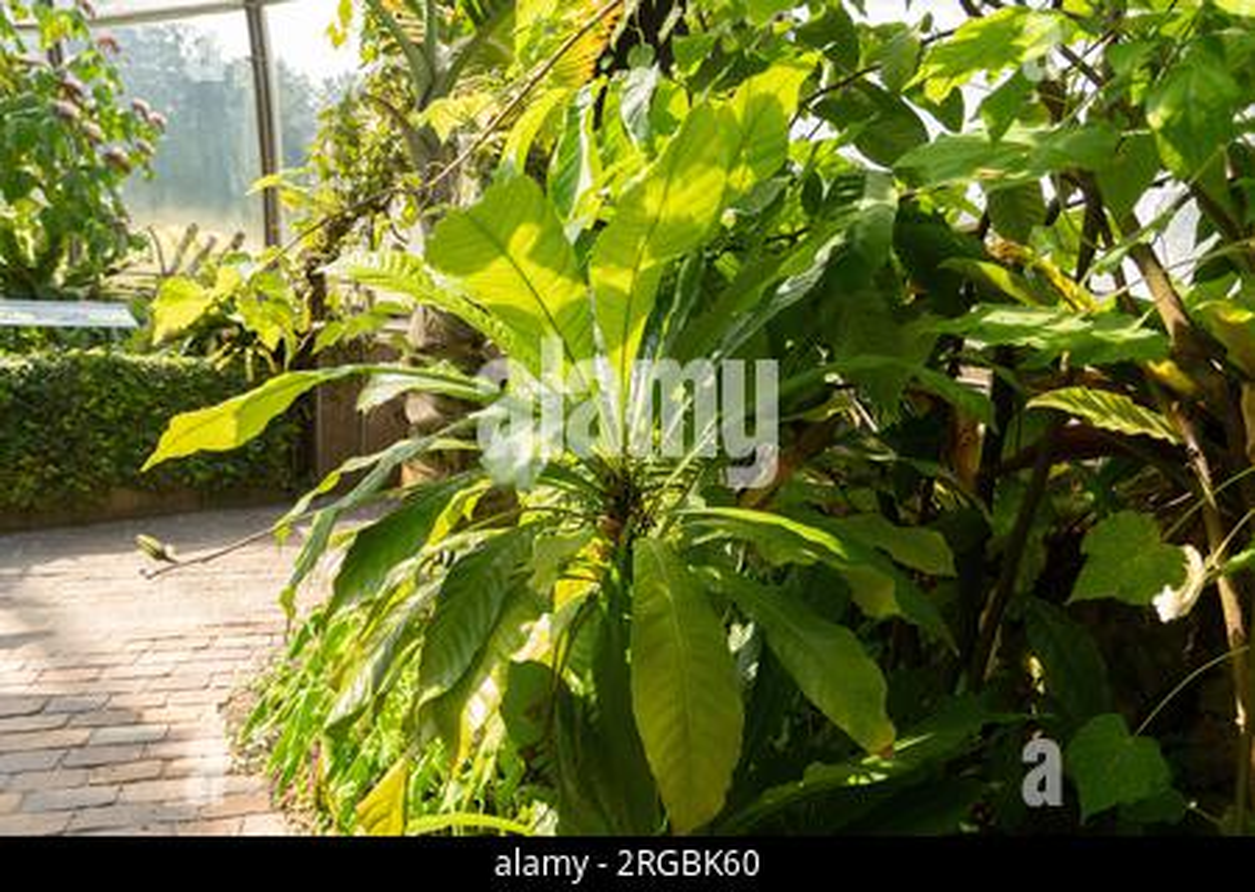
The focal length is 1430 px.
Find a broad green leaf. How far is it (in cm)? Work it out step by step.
Pixel: (681, 687)
Edges: (659, 542), (704, 823)
Apparent size = √((704 - 659)² + (823 - 542)²) = 285 px
Actual size ≈ 39.0 cm
Depth = focal length × actual size / apparent size = 1430 × 39.0 / 285 = 195.7 cm
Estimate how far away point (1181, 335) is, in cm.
212.4
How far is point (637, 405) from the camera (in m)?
2.229
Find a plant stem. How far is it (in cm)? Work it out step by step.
Pixel: (1013, 558)
Edges: (971, 687), (1058, 416)
Apparent size = √((1058 - 971)² + (687 - 416)²) = 285 px
Actual size ≈ 46.2 cm
Depth = focal length × actual size / apparent size = 1430 × 46.2 / 285 = 231.8 cm
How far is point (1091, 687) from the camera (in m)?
2.323
